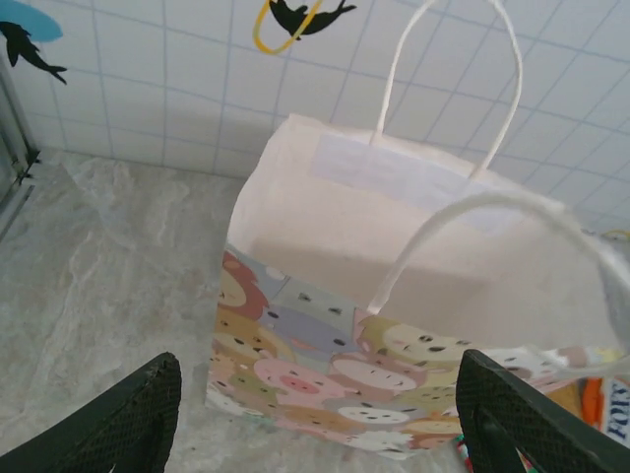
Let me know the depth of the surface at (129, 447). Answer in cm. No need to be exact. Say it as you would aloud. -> seven centimetres
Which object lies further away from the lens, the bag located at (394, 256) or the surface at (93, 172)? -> the surface at (93, 172)
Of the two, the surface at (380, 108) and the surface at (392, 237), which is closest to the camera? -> the surface at (392, 237)
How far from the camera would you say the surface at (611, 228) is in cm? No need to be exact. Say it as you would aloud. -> seventy-four centimetres
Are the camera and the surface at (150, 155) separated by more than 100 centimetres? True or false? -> false
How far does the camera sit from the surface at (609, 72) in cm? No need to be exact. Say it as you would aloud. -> forty-nine centimetres
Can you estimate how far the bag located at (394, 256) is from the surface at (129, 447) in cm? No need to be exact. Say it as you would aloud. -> twenty-nine centimetres
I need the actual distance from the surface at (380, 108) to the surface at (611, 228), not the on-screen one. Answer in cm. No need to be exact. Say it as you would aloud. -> fifty-five centimetres
